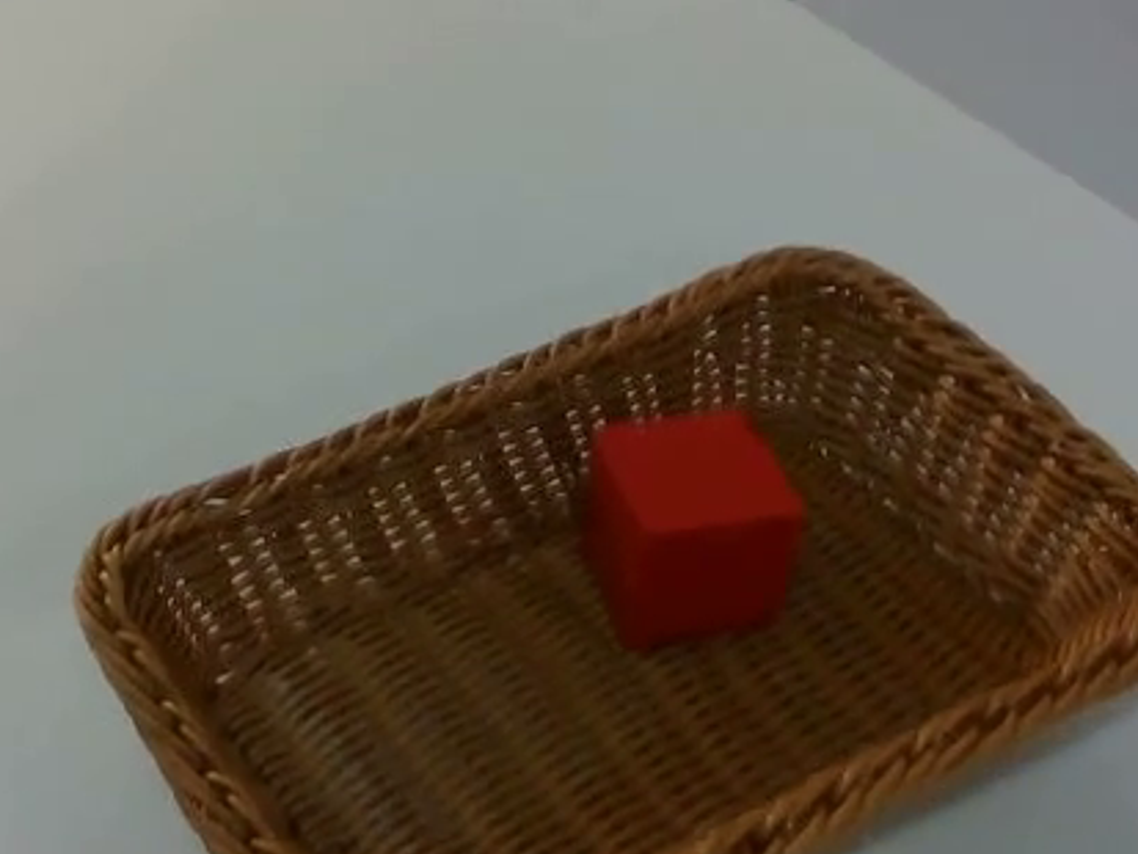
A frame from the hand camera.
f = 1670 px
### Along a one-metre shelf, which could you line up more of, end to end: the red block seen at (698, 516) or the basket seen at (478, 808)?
the red block

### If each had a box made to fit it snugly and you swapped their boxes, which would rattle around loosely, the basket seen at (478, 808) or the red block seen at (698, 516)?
the red block

